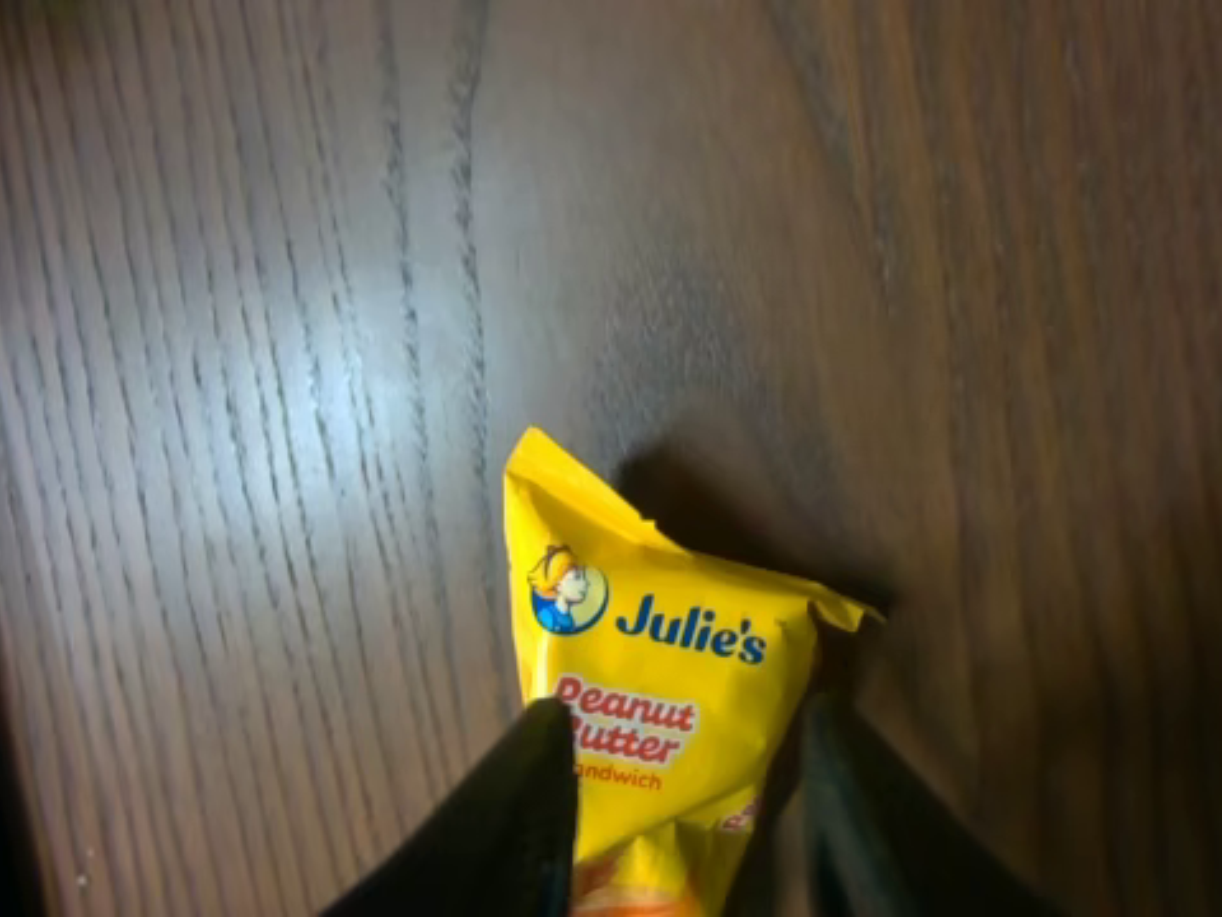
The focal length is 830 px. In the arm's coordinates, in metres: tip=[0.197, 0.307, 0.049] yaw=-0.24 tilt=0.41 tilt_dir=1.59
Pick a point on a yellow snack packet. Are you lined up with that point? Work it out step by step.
Yellow snack packet: pixel (665, 635)
Spot straight below the gripper: (696, 691)
Gap right in the image ≈ -0.005 m
Gap up in the image ≈ 0.007 m
Image right, in the arm's axes = (cos(yaw), sin(yaw)) = (cos(-0.24), sin(-0.24)) = (0.971, -0.238)
Image up, in the arm's axes = (-sin(yaw), cos(yaw)) = (0.238, 0.971)
Move = gap right * image right + gap up * image up = -0.005 * (0.971, -0.238) + 0.007 * (0.238, 0.971) = (-0.003, 0.008) m
New position = tip + move = (0.197, 0.307) + (-0.003, 0.008) = (0.194, 0.315) m
Distance to move = sqrt((-0.003)^2 + 0.008^2) = 0.009 m
Lined up (within 0.02 m)? 0.009 < 0.02, so yes
